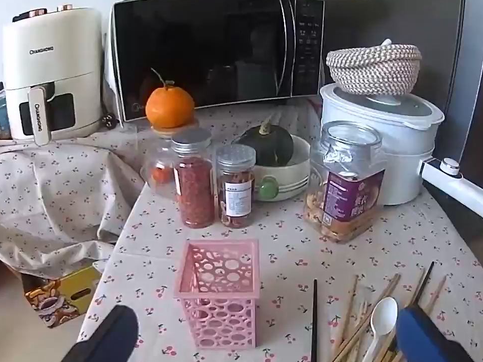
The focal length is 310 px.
### Dragging the squash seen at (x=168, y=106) to the right in the image: toward the centre or away from the centre?
toward the centre

### Going by the picture, should the squash be shifted right or left to make it less off-centre?
right

